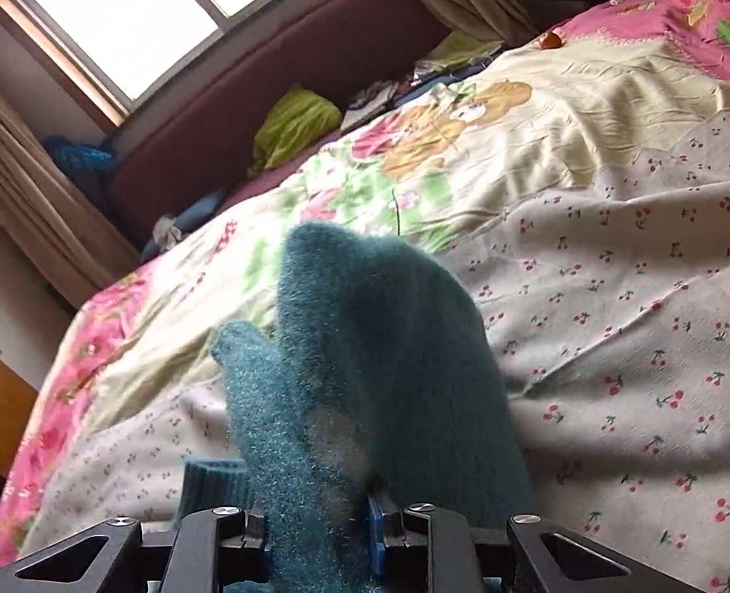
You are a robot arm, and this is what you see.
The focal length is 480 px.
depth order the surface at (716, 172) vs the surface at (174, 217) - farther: surface at (174, 217)
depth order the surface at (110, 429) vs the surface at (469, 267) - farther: surface at (110, 429)
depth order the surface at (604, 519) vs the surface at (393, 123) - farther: surface at (393, 123)
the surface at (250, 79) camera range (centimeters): 178.4
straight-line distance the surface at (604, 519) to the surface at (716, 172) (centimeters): 31.9
